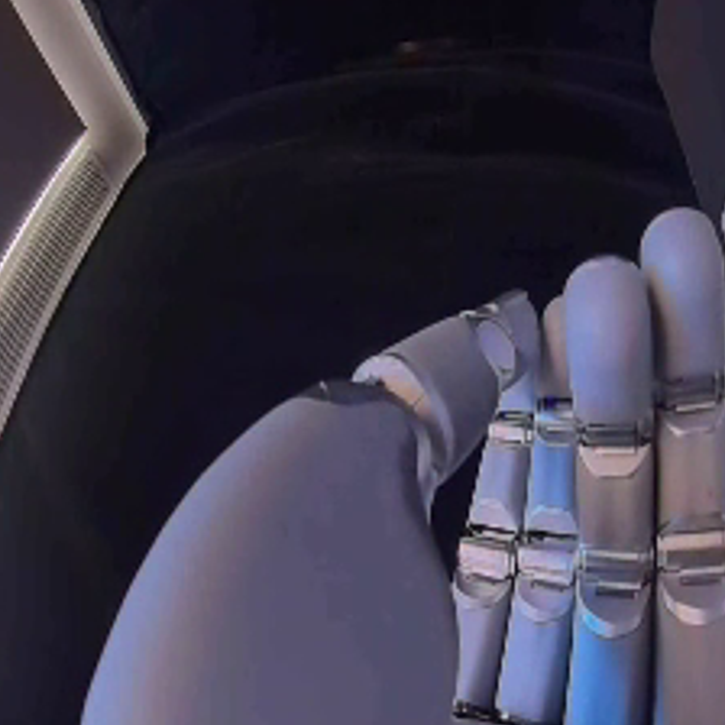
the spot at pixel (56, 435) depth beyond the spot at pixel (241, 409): 20.5 cm.
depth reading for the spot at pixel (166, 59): 150.8 cm.
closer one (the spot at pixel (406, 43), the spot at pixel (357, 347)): The spot at pixel (357, 347).
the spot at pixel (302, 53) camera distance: 136.1 cm.
